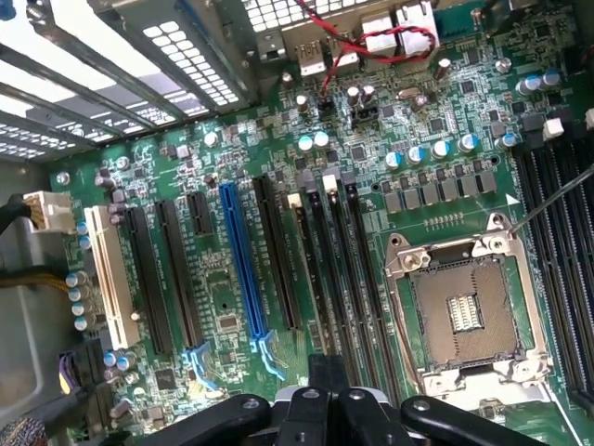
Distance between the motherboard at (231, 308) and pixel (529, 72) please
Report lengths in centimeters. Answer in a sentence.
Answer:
Measured in 3D, the distance from the motherboard at (231, 308) to pixel (529, 72) is 21.7 centimeters.
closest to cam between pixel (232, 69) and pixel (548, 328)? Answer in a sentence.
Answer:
In this photo, of pixel (232, 69) and pixel (548, 328), the one closer to the camera is pixel (232, 69).
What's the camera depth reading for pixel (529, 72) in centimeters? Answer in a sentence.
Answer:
Seen from the camera, pixel (529, 72) lies at a depth of 20.0 centimeters.
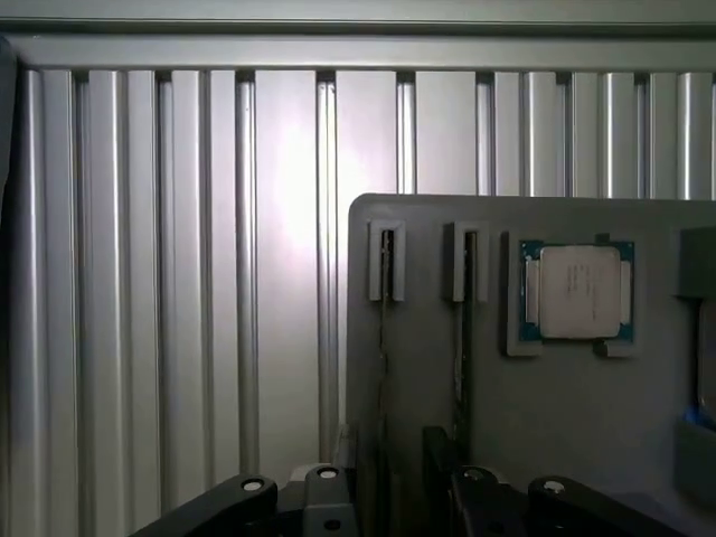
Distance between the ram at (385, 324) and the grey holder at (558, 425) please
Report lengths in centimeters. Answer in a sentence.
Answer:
Measured in 3D, the distance from the ram at (385, 324) to the grey holder at (558, 425) is 9.9 centimeters.
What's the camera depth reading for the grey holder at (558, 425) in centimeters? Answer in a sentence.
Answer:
Seen from the camera, the grey holder at (558, 425) lies at a depth of 21.3 centimeters.
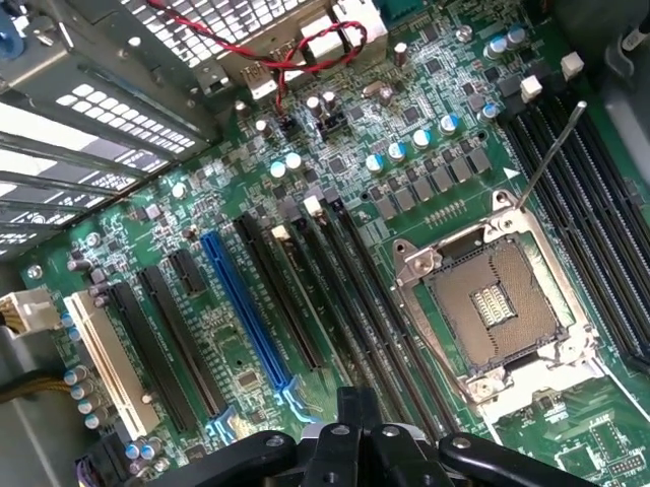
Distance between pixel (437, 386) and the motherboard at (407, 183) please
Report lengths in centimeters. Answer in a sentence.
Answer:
Measured in 3D, the distance from pixel (437, 386) to the motherboard at (407, 183) is 10.8 centimeters.
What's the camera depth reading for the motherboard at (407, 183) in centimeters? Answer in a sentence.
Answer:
Seen from the camera, the motherboard at (407, 183) lies at a depth of 20.9 centimeters.
